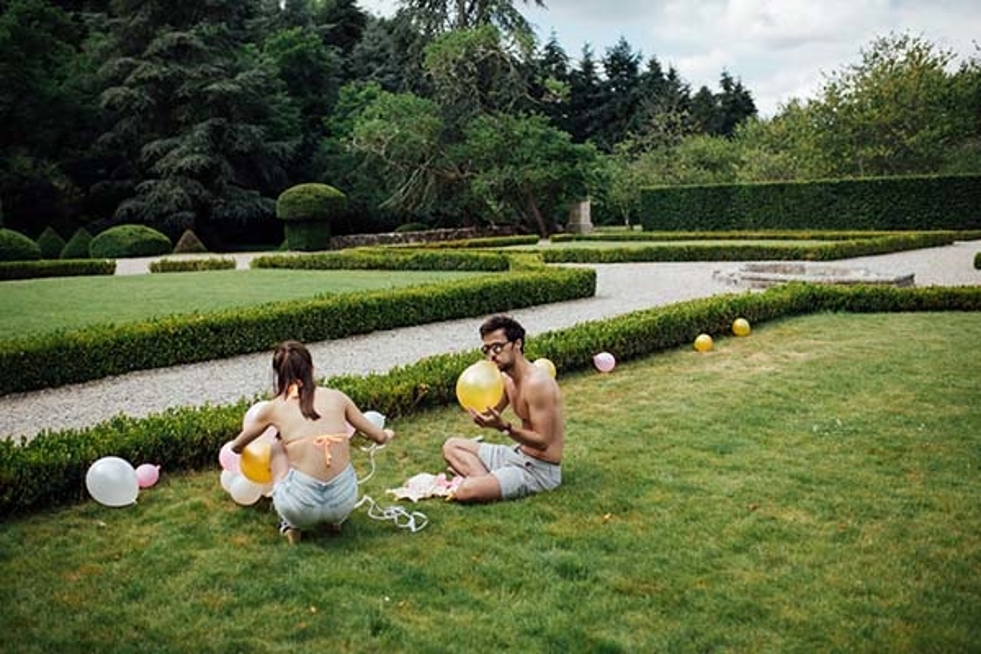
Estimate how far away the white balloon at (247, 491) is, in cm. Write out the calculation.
Edge pixels: (229, 484), (261, 499)
Physical span ≈ 18.4 cm
Span in the image = √((261 − 229)² + (499 − 484)²) = 35 px
Focal length ≈ 830 px
Depth = focal length × physical span ÷ span in the image = 830 × 18.4 ÷ 35 = 436.3 cm
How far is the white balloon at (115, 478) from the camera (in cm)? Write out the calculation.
Edge pixels: (85, 481), (138, 481)
Physical span ≈ 28.3 cm
Span in the image = 138 − 85 = 53 px
Depth = focal length × physical span ÷ span in the image = 830 × 28.3 ÷ 53 = 443.2 cm
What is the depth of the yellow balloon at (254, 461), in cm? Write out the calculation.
Edge pixels: (258, 438), (258, 483)
Physical span ≈ 22.7 cm
Span in the image = 483 − 438 = 45 px
Depth = focal length × physical span ÷ span in the image = 830 × 22.7 ÷ 45 = 418.7 cm
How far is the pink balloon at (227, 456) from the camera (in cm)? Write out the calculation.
Edge pixels: (231, 440), (231, 471)
Physical span ≈ 17.0 cm
Span in the image = 471 − 440 = 31 px
Depth = focal length × physical span ÷ span in the image = 830 × 17.0 ÷ 31 = 455.2 cm
